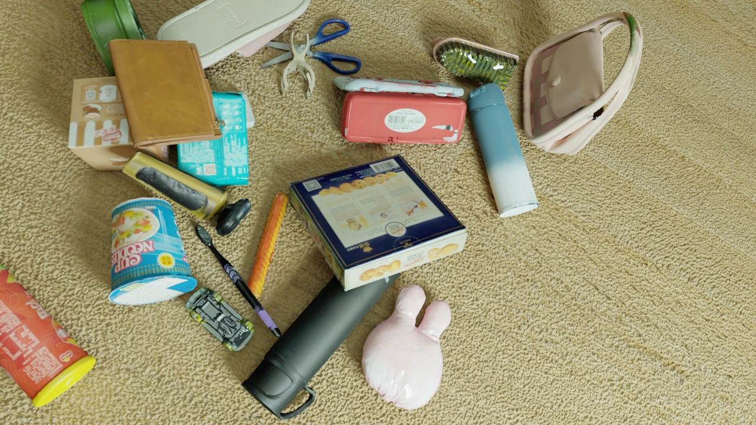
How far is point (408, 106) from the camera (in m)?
0.807
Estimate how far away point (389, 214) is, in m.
0.716
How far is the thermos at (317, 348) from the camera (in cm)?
71.2
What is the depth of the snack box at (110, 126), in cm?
68.4
